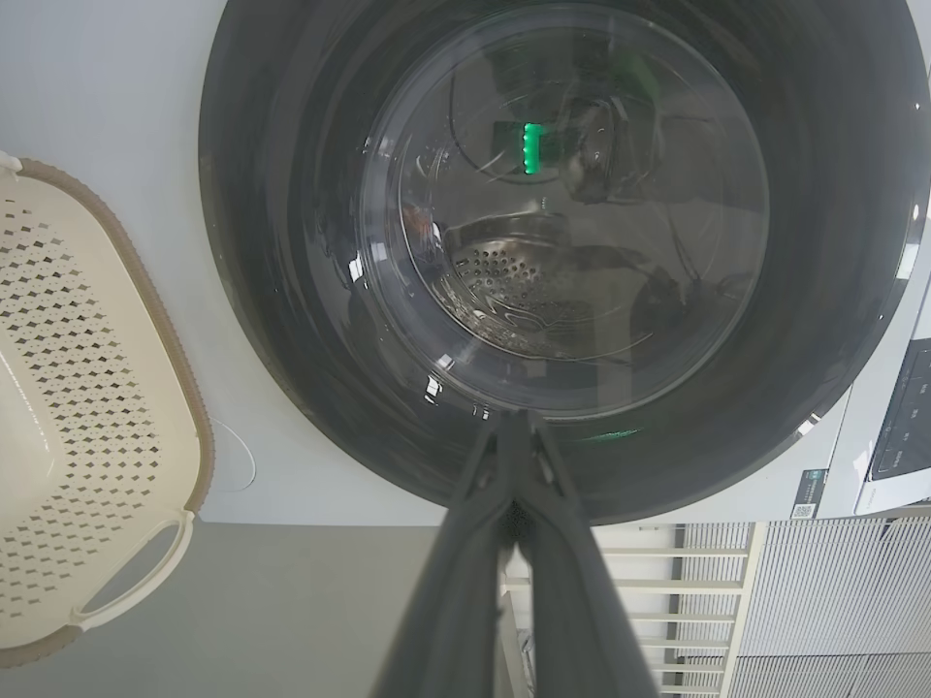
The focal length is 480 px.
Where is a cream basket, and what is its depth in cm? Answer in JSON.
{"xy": [59, 437], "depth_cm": 40.2}
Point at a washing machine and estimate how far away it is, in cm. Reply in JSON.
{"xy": [625, 216], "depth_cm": 38.0}
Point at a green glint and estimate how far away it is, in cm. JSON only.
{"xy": [533, 129], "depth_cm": 35.6}
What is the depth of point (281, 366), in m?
0.383
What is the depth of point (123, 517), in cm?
39.5
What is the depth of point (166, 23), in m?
0.309
